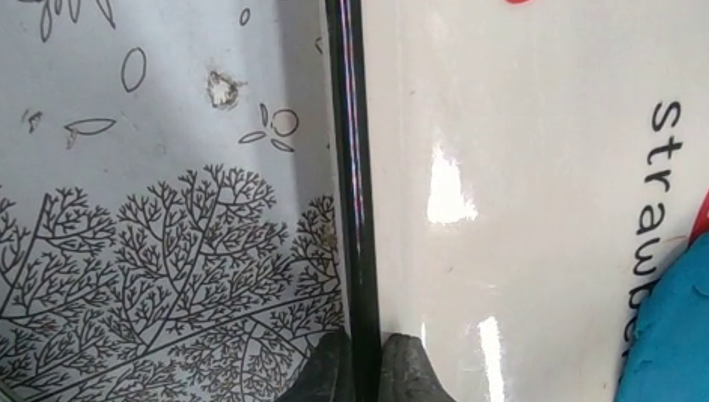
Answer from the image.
Taking depth into account, the point at [234, 54] and the point at [92, 292] are 5 cm apart.
The point at [191, 228] appears at a camera distance of 13 cm.
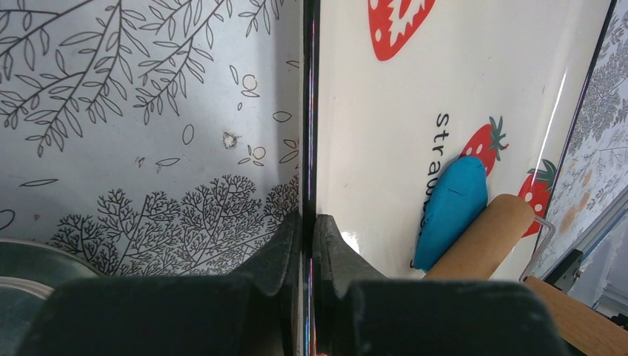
Taking depth into account, the point at [104, 21] and the point at [232, 180] are 7 cm apart.
The point at [60, 254] appears at a camera distance of 10 cm.
